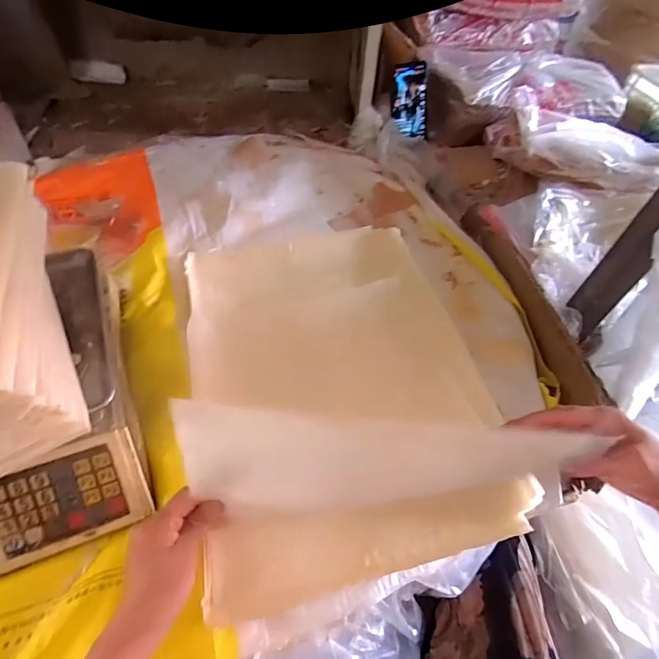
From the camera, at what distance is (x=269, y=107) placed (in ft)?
3.371

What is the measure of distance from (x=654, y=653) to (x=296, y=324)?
69.7cm

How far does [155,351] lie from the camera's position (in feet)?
1.675

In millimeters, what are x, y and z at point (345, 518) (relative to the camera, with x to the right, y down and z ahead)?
(18, 202, 421)

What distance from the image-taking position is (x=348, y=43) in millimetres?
1028

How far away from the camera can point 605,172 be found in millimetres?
670

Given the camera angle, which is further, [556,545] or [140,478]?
[556,545]

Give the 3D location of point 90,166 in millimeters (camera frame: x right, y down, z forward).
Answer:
(-469, -319, 774)

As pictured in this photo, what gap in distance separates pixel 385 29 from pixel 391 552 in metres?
0.988

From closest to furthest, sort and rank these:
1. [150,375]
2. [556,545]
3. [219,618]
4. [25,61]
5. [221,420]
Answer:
[221,420], [219,618], [150,375], [556,545], [25,61]

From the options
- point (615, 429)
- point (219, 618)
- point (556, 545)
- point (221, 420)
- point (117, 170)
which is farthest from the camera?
point (117, 170)

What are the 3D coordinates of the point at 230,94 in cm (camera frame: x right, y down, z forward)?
(-26.4, -62.4, 105.0)

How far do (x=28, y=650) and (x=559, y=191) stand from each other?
2.882 ft

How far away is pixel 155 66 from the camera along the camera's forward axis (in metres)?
1.070

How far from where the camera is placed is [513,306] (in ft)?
1.956

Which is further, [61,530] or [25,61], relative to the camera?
[25,61]

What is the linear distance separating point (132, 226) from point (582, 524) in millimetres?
893

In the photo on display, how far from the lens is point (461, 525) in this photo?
426 millimetres

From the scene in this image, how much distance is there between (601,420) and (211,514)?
34.1 centimetres

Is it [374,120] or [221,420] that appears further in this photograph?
[374,120]

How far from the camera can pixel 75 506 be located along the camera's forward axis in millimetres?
379

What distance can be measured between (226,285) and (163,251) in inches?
4.43

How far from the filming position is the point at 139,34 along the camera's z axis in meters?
1.016
